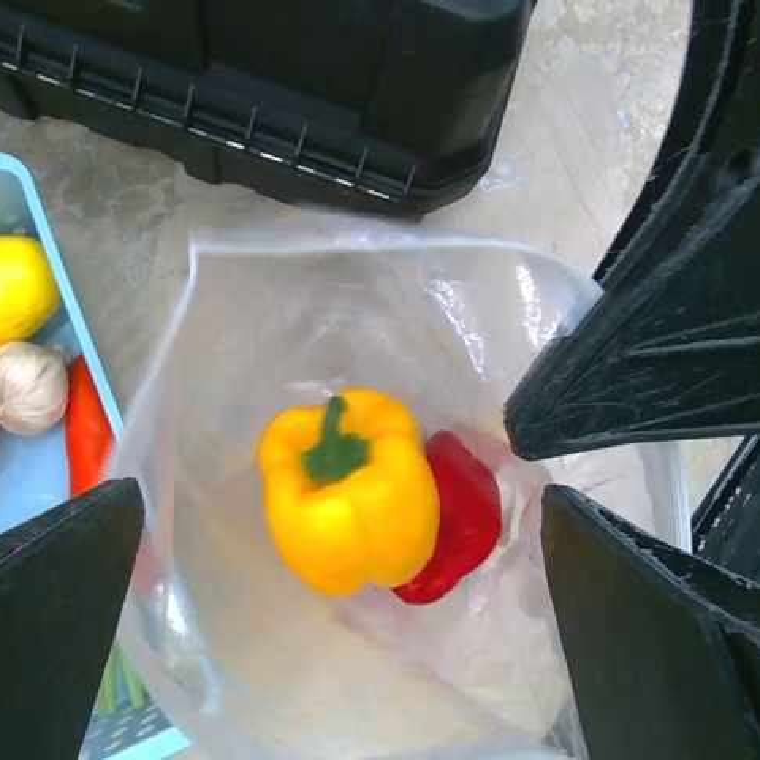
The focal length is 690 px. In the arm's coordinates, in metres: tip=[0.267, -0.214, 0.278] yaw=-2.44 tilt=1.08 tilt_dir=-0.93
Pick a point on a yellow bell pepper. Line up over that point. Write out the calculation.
Yellow bell pepper: pixel (380, 515)
Going straight down, the gripper lands at: (311, 518)
Error right in the image ≈ 0.026 m
Error up in the image ≈ 0.001 m
Image right, in the arm's axes = (cos(yaw), sin(yaw)) = (cos(-2.44), sin(-2.44)) = (-0.764, -0.645)
Image up, in the arm's axes = (-sin(yaw), cos(yaw)) = (0.645, -0.764)
Move = error right · image right + error up · image up = 0.026 · (-0.764, -0.645) + 0.001 · (0.645, -0.764) = (-0.019, -0.018) m
Target = tip + move = (0.267, -0.214) + (-0.019, -0.018) = (0.248, -0.232) m
Distance to move = √((-0.019)² + (-0.018)²) = 0.026 m
Already lined up (within 0.02 m)? 0.026 ≥ 0.02, so no
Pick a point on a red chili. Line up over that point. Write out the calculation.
Red chili: pixel (86, 418)
Going straight down, the gripper lands at: (311, 518)
Error right in the image ≈ -0.120 m
Error up in the image ≈ 0.055 m
Image right, in the arm's axes = (cos(yaw), sin(yaw)) = (cos(-2.44), sin(-2.44)) = (-0.764, -0.645)
Image up, in the arm's axes = (-sin(yaw), cos(yaw)) = (0.645, -0.764)
Move = error right · image right + error up · image up = -0.120 · (-0.764, -0.645) + 0.055 · (0.645, -0.764) = (0.127, 0.035) m
Target = tip + move = (0.267, -0.214) + (0.127, 0.035) = (0.394, -0.179) m
Distance to move = √(0.127² + 0.035²) = 0.132 m
Already lined up (within 0.02 m)? 0.132 ≥ 0.02, so no
